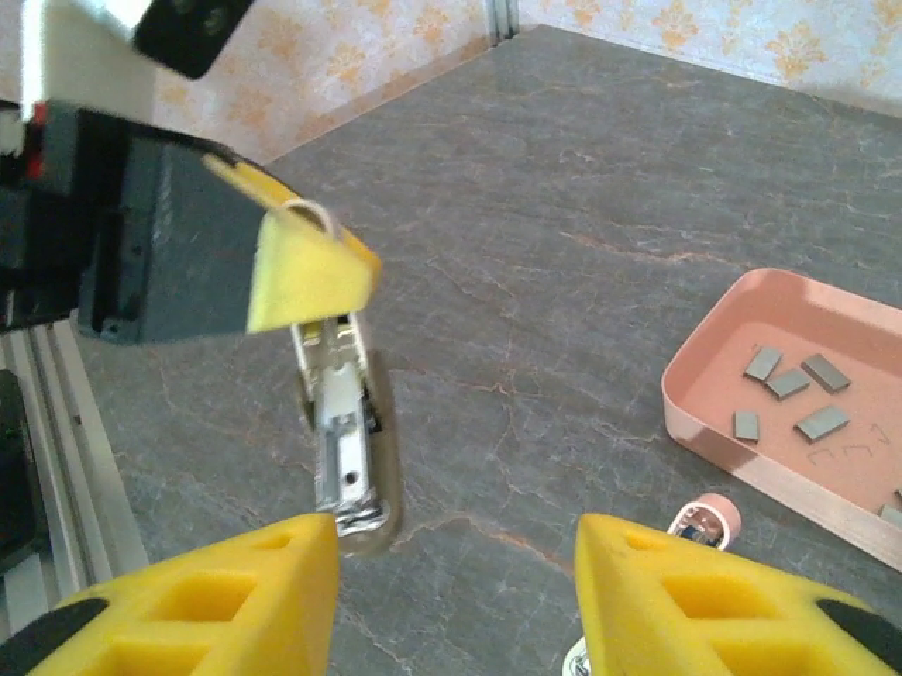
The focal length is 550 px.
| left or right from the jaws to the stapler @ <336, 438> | Left. |
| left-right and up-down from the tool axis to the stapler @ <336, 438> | Left 4.0 cm, down 3.6 cm. |
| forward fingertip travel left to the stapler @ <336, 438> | 7.7 cm. |
